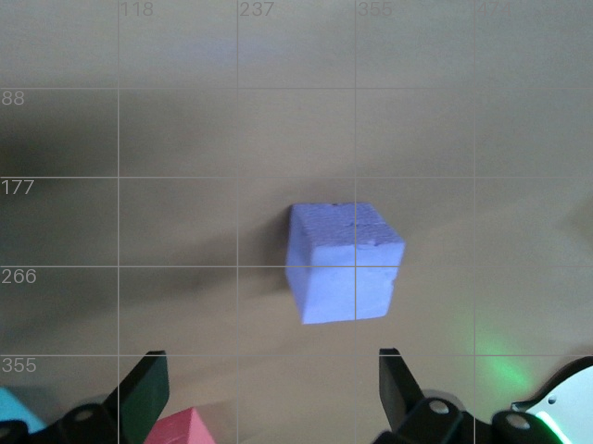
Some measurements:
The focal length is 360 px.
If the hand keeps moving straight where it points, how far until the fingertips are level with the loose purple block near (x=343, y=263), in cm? 5.4 cm
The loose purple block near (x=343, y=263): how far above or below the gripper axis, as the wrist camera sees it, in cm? 2.9 cm up
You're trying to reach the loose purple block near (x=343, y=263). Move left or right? Right
